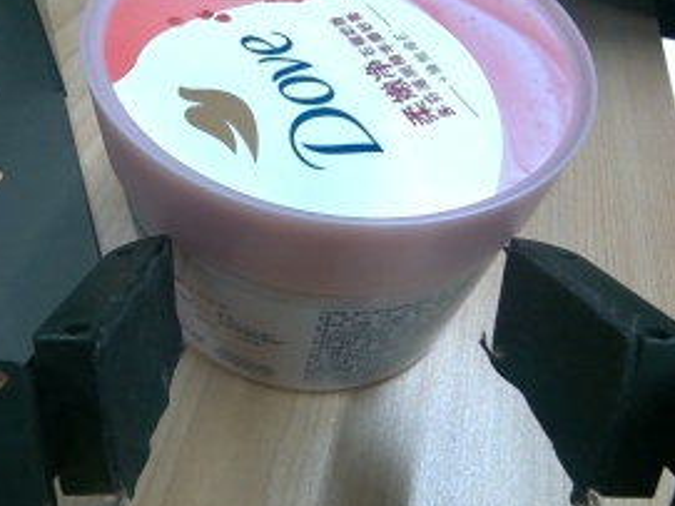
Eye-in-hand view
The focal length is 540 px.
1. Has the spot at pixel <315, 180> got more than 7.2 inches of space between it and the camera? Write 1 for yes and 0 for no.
0
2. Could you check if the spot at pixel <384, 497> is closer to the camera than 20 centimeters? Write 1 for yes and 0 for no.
1
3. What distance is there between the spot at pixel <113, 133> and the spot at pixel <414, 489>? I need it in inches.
4.0 inches
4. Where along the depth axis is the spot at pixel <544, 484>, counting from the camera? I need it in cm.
13.1 centimeters
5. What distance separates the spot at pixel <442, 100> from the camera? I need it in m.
0.086 meters
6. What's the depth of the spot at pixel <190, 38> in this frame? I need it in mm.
85 millimeters
